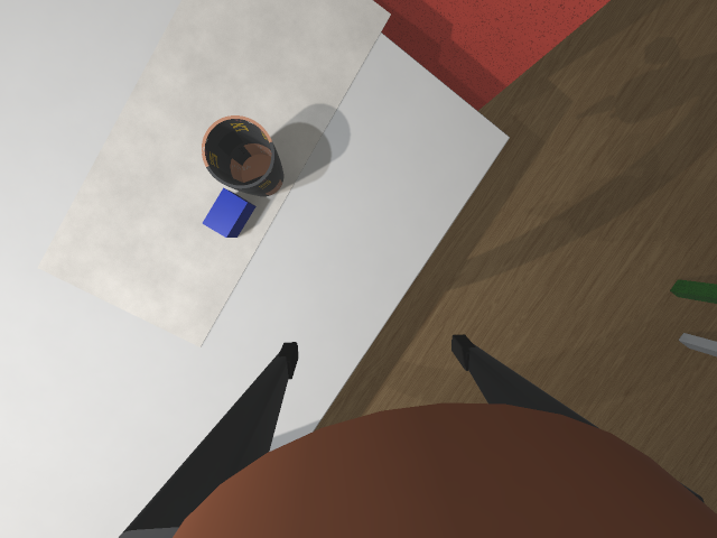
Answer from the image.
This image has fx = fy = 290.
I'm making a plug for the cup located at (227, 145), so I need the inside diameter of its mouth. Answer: 2.6 in.
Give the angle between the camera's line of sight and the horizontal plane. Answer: 81 deg.
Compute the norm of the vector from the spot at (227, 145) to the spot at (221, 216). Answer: 3.4 in.
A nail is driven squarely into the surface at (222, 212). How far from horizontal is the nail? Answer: 90 deg.
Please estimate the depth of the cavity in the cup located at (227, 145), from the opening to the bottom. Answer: 4.1 in.
